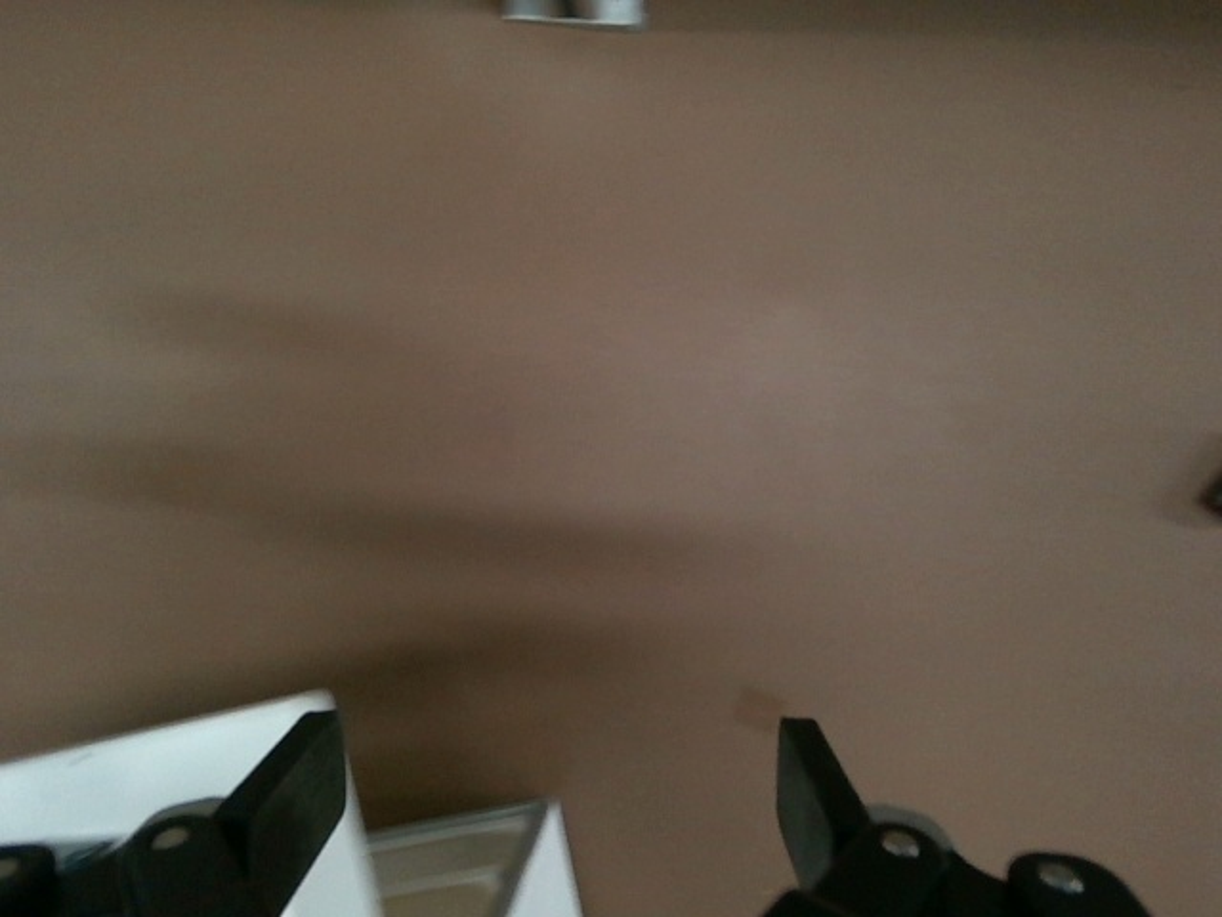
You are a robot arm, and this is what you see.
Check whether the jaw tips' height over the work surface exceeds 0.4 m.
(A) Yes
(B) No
B
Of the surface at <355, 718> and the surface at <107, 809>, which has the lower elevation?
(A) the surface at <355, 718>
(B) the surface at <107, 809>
A
